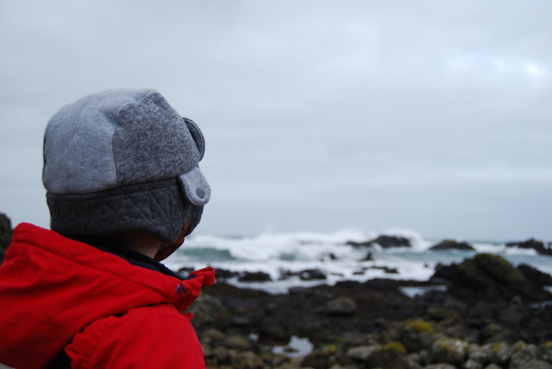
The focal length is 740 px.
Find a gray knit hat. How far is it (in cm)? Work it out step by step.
Pixel: (123, 167)
Edge pixels: (44, 155), (205, 178)
Apparent size = √((205 − 44)² + (178 − 155)²) = 163 px
Actual size ≈ 20.0 cm
Distance from the camera = focal length × actual size ÷ apparent size = 740 × 20.0 ÷ 163 = 90.8 cm
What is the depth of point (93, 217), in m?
0.896
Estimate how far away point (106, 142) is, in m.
0.894
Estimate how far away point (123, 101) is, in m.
0.917
